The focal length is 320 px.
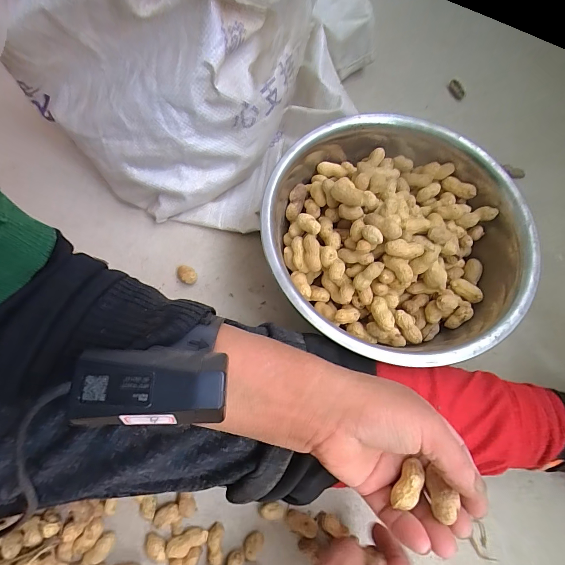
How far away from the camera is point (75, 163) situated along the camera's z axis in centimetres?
42.1

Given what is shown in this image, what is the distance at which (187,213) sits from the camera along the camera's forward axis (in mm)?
390

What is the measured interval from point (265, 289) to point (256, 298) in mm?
15

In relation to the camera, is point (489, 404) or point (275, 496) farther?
point (489, 404)

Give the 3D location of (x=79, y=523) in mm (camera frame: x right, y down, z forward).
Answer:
(-169, 200, 270)

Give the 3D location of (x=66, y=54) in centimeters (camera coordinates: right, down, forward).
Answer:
(-19.8, -20.9, 29.7)

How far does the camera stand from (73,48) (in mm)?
292

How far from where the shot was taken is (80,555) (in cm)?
28.0

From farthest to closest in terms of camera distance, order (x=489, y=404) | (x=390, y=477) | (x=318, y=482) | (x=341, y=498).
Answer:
(x=341, y=498) → (x=489, y=404) → (x=318, y=482) → (x=390, y=477)

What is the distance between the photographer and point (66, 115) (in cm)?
34.8

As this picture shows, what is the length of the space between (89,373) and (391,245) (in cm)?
25.4

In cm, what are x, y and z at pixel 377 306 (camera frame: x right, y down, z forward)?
(9.3, 2.4, 31.6)

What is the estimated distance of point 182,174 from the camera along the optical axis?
1.166 feet

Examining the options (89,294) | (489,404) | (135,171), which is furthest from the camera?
(135,171)

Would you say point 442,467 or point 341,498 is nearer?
point 442,467

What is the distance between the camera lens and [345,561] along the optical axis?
225 mm

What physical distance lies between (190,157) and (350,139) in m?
0.187

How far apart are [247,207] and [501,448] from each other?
0.346 meters

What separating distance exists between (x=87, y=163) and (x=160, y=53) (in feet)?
0.585

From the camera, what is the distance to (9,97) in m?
0.439

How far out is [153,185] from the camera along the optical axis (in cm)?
35.8

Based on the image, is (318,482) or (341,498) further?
(341,498)

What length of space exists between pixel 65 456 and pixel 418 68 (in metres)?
0.697
